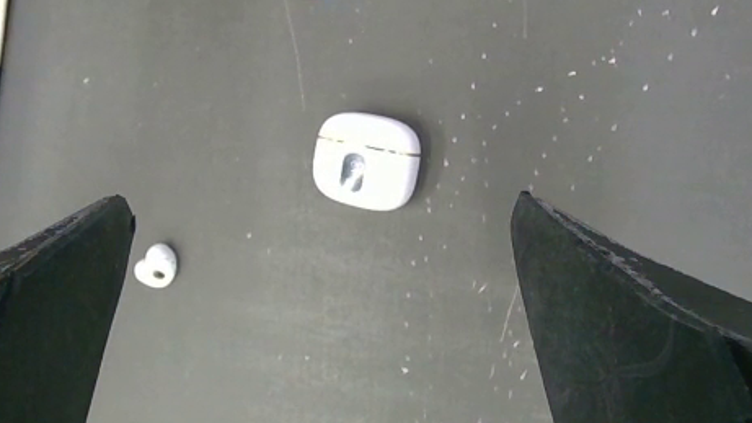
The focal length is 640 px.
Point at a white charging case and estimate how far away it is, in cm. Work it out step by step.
Position in the image: (367, 154)
Opposite edges: (316, 150), (416, 172)
Apparent size = √((416 − 316)² + (172 − 150)²) = 102 px
Physical size ≈ 5.1 cm
Depth = focal length × physical size / apparent size = 640 × 5.1 / 102 = 32.0 cm
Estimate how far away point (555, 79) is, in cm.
28.9
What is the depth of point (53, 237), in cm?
11.1
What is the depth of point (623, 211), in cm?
27.1
